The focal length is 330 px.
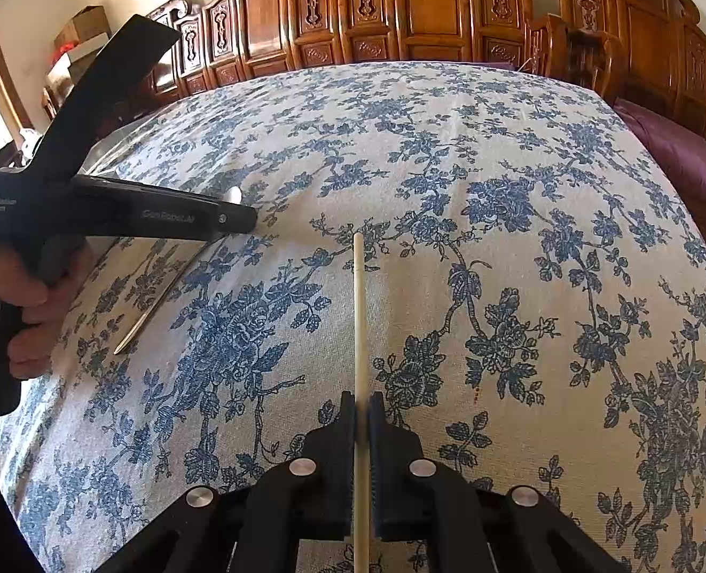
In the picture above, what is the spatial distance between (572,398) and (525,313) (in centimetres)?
4.7

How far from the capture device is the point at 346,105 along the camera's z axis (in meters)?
0.363

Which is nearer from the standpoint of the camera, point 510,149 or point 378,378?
point 378,378

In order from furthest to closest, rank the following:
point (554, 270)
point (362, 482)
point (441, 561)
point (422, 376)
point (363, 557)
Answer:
point (554, 270)
point (422, 376)
point (362, 482)
point (363, 557)
point (441, 561)

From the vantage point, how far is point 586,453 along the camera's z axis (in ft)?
0.311

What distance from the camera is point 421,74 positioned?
1.440ft

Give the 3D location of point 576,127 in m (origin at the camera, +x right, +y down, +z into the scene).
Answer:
(0.251, -0.192, 0.281)

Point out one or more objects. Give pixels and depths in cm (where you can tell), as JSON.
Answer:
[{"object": "purple cushion", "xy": [693, 165]}, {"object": "pale wooden chopstick", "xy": [360, 336], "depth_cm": 14.2}, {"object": "spoon", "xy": [170, 288], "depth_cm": 19.7}]

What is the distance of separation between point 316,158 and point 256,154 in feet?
0.254

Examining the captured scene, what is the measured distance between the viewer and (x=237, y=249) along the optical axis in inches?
8.19

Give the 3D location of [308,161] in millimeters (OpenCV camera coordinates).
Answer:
(-38, -109, 271)

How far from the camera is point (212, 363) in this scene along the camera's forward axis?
0.501ft

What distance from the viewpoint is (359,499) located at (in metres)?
0.101

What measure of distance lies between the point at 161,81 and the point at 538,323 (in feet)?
6.889

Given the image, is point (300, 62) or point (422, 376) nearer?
point (422, 376)

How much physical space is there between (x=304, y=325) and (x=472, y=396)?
0.280 feet

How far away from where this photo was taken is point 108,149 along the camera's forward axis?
62.6cm

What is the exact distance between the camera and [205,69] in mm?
1264
